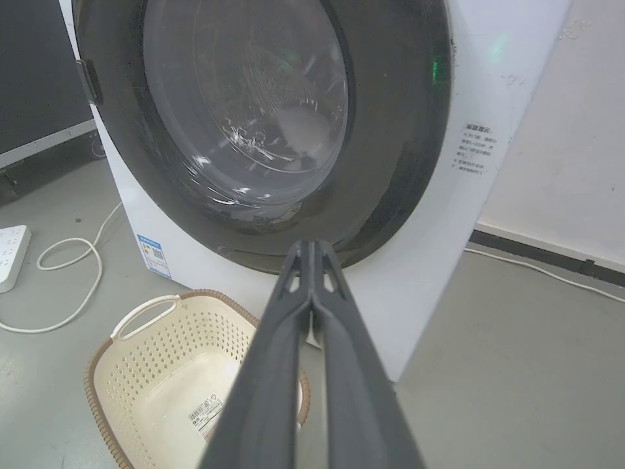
**In terms of distance from the camera, by what margin does the surface at 88,225 exceed the surface at 584,30? Answer in a sentence.**
I'd say 12.6 inches.

**Estimate how far the surface at 233,179 lies from the surface at 519,99 in the physical scene. Tell me briefly.**
Straight line: 14.4 inches.

**Estimate depth: the surface at 455,172. Answer in a sentence.**
It's 12.7 inches away.

**Say the depth of the surface at 519,99. Tell me briefly.**
Roughly 10.5 inches.

**What distance separates the surface at 88,225 from the surface at 110,418? Answer in a sentence.**
I get 28.0 inches.

**Compute the depth of the surface at 512,430 in camera coordinates. Tell me briefly.**
Depth: 21.7 inches.

**Please compute the straight-line distance between the surface at 512,430 and the surface at 455,172. Tell me briefly.**
Approximately 20.0 inches.

**Camera-to-surface at 233,179 range? Answer in a sentence.**
The camera is 18.9 inches from the surface at 233,179.

